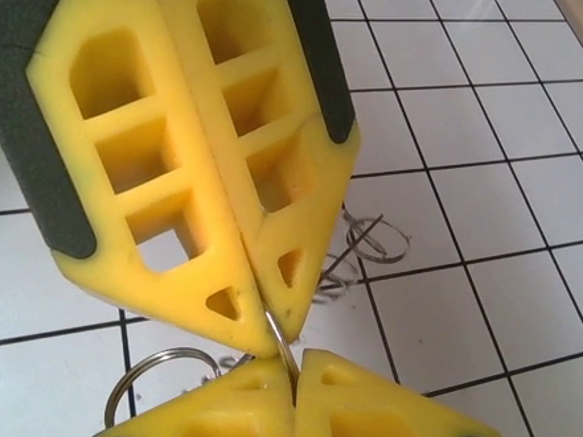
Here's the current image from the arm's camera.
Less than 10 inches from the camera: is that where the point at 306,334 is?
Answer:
No.
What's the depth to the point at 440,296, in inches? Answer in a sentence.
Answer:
Along the camera's viewing axis, the point at 440,296 is 18.2 inches out.
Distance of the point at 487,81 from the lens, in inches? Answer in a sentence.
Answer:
The point at 487,81 sits 23.6 inches from the camera.
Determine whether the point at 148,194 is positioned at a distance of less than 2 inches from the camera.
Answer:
No.
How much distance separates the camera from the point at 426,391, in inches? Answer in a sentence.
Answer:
Looking through the camera, the point at 426,391 is about 16.7 inches away.
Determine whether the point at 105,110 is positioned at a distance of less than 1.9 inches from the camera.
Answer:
No.
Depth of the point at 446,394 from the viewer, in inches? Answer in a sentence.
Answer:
The distance from the camera to the point at 446,394 comes out to 16.8 inches.
